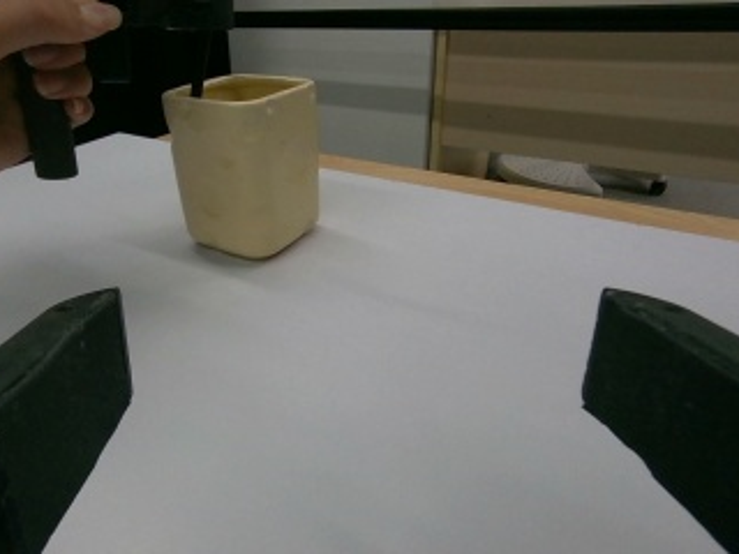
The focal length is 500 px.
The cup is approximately four inches in width.
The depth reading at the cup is twelve inches.
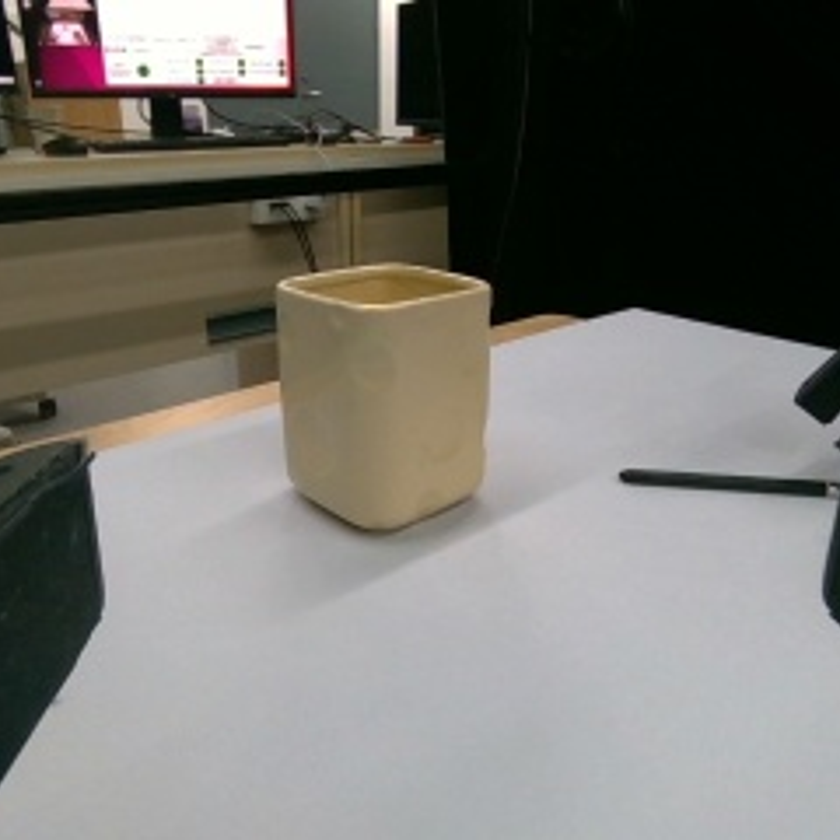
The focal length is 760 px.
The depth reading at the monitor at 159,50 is sixty-seven inches.
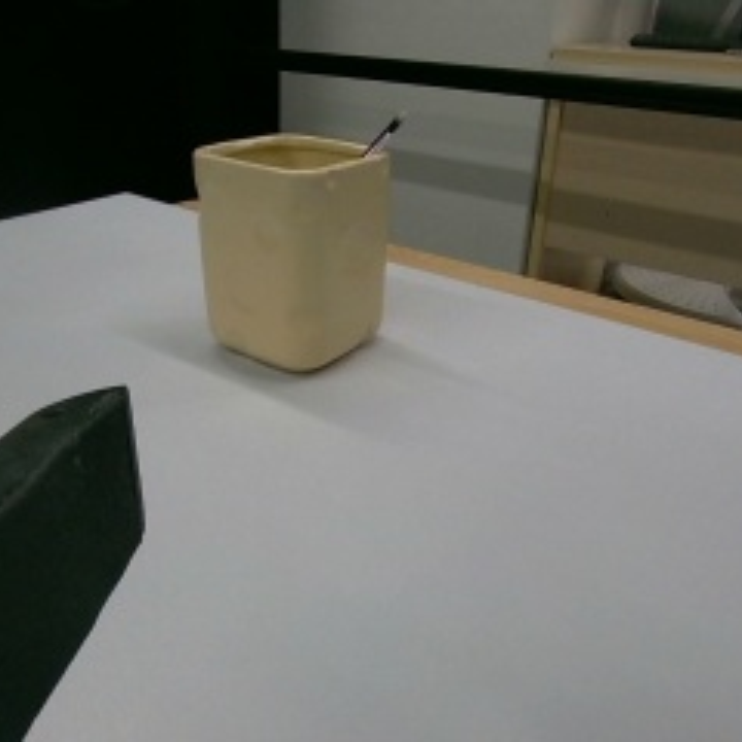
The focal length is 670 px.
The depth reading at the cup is twelve inches.
